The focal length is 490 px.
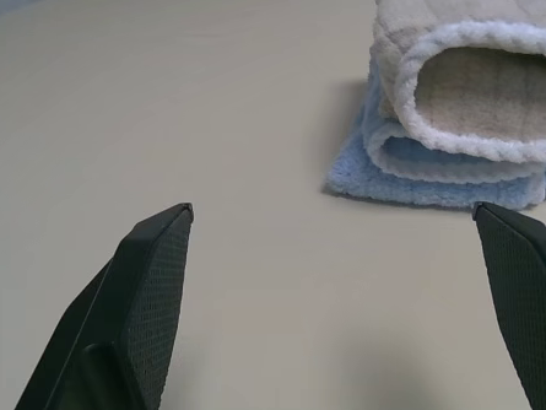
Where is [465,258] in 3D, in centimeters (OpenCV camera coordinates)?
(8.8, 2.4, 21.7)

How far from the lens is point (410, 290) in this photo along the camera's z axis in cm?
20.9

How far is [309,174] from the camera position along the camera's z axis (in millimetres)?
294

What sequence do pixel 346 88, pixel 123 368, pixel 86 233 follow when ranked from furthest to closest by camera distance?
1. pixel 346 88
2. pixel 86 233
3. pixel 123 368

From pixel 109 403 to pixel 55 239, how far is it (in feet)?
0.702

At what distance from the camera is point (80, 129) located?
396 mm

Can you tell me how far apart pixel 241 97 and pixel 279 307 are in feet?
0.764

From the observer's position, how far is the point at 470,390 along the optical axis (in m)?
0.168

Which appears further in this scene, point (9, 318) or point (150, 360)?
point (9, 318)

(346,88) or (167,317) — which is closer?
(167,317)

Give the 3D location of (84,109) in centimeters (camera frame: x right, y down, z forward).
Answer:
(-16.5, -8.3, 42.7)

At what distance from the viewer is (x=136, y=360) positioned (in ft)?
0.289

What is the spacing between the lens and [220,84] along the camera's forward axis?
0.433 meters

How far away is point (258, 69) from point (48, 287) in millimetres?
280

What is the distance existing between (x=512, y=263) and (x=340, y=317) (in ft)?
0.357

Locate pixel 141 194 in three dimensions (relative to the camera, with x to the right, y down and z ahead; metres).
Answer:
(-0.081, -0.007, 0.304)

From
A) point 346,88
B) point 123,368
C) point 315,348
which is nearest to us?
point 123,368

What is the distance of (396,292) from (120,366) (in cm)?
14.9

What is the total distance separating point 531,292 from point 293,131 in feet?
0.853

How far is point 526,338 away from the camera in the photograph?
9.5cm

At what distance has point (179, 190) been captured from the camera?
301 millimetres

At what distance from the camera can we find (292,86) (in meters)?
0.404

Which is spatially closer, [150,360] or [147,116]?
[150,360]
